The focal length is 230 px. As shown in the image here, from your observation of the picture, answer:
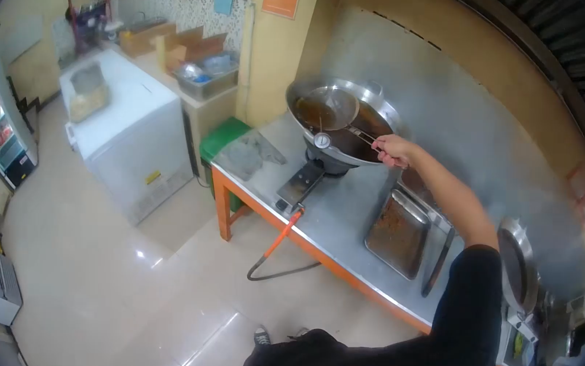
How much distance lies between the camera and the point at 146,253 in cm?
119.9

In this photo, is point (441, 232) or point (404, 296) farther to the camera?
point (441, 232)

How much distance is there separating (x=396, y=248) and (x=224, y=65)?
4.827 ft

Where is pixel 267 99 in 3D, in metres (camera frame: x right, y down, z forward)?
(-0.146, -0.492, 1.269)

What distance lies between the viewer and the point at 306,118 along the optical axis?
0.893 m

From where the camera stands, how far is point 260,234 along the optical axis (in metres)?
1.572

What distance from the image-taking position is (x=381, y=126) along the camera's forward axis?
0.932m

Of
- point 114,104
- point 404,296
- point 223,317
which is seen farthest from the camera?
point 223,317

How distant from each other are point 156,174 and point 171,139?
0.251 m

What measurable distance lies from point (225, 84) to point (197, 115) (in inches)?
10.74

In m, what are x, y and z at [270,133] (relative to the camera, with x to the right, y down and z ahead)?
(-0.104, -0.233, 1.044)

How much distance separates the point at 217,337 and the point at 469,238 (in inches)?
57.42

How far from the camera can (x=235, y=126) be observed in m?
1.447

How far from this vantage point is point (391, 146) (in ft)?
1.670

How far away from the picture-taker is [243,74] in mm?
1230

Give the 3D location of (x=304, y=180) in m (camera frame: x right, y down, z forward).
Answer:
(0.049, -0.011, 0.895)

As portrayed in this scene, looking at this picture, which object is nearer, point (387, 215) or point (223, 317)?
point (387, 215)

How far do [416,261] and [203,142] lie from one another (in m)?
1.299

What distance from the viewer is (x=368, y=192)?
1.025 m

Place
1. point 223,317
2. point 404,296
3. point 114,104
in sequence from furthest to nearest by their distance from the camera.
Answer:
point 223,317, point 114,104, point 404,296

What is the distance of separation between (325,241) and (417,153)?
49.5 centimetres

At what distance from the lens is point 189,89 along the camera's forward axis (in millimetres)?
1169
